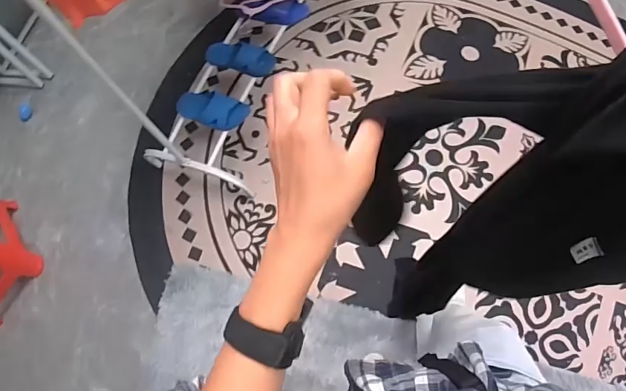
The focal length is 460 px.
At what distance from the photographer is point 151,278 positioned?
135.6 cm

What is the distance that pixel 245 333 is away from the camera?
30.9cm

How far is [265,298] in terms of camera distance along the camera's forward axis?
30.5 cm

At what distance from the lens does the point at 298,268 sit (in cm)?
30.2

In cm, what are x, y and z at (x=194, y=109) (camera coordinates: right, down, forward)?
(-36.6, -27.2, 135.8)

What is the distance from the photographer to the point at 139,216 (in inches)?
57.48

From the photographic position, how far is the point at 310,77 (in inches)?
11.84

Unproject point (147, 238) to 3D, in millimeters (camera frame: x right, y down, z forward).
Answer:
(-539, 116, 1412)

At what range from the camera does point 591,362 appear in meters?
1.11

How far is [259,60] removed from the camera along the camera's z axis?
4.449ft

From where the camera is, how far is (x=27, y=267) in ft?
4.54
